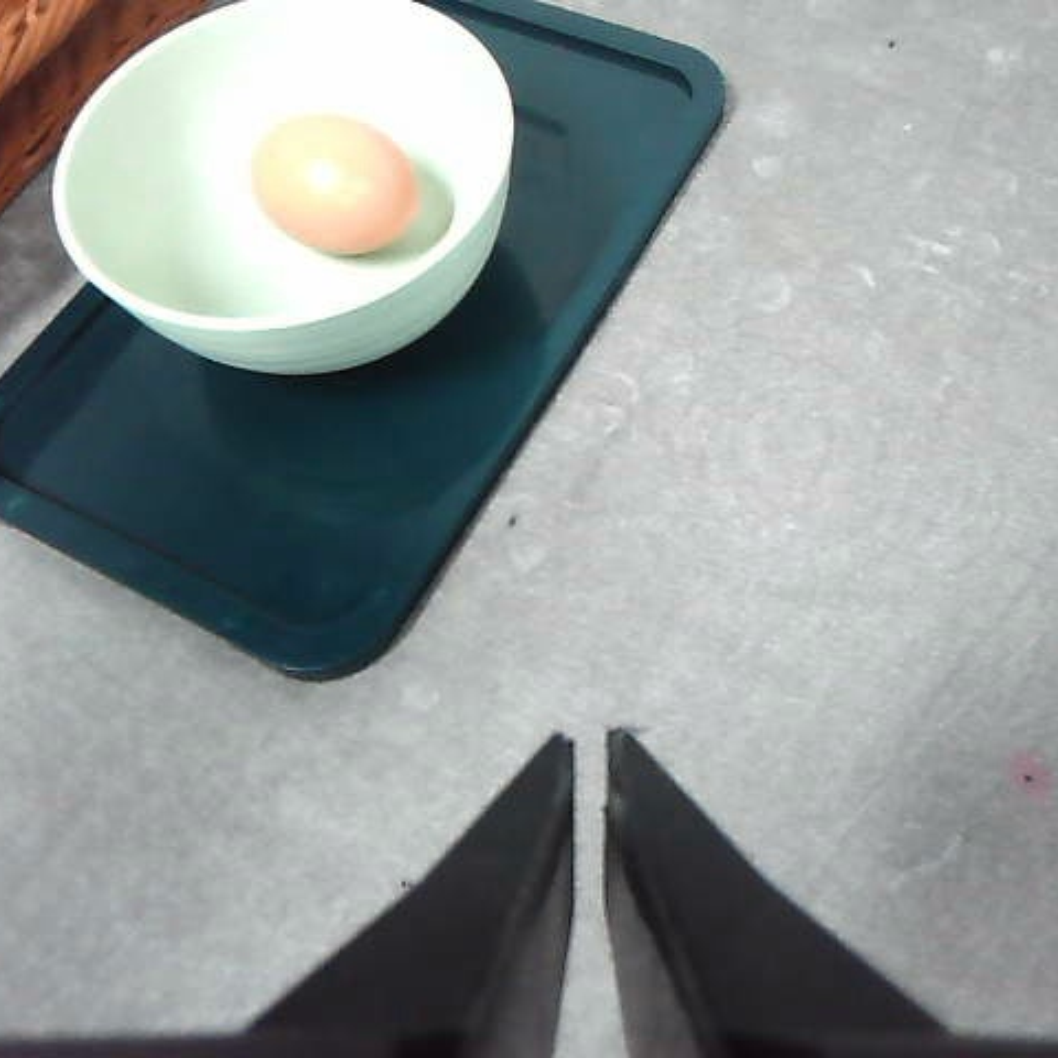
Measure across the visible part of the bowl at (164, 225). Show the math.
Actual span ≈ 12.7 cm
Opposite edges: (54, 187), (505, 187)
Span in the image = 505 - 54 = 451 px
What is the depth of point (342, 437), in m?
0.31
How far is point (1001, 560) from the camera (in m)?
0.29
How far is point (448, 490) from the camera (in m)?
0.30
